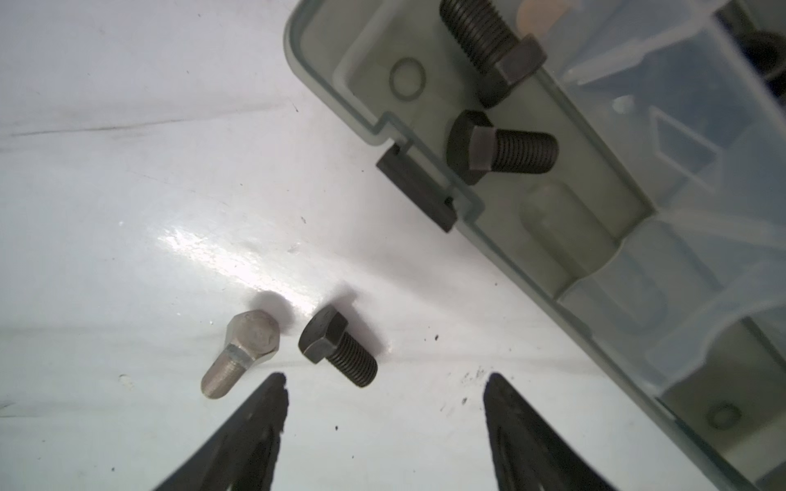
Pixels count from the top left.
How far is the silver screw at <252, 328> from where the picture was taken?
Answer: Roughly 13.6 cm
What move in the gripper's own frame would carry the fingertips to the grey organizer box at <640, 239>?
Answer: 12.3 cm right / 2.7 cm up / 5.6 cm forward
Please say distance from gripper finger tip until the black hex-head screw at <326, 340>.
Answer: Roughly 4.0 cm
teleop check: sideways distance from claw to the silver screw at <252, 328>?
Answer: 6.6 cm left
